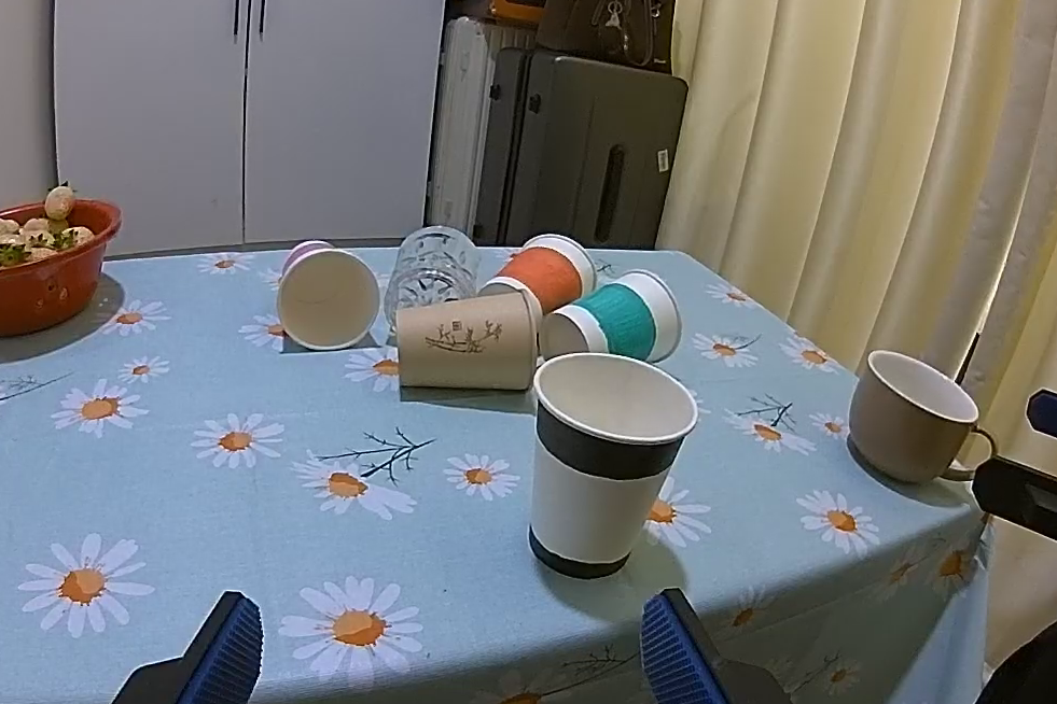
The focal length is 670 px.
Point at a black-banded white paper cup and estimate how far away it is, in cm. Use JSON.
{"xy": [581, 453], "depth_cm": 27.4}
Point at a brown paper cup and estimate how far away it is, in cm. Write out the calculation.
Pixel: (480, 341)
Opposite edges: (397, 341), (536, 341)
Size in pixels = 536 − 397 = 139 px
Physical size ≈ 8.9 cm
Distance from the camera = focal length × physical size / size in pixels = 670 × 8.9 / 139 = 42.9 cm
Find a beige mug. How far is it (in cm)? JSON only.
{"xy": [911, 414], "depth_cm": 38.4}
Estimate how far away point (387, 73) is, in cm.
157.5
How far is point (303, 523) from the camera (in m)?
0.332
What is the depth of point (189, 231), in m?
1.655
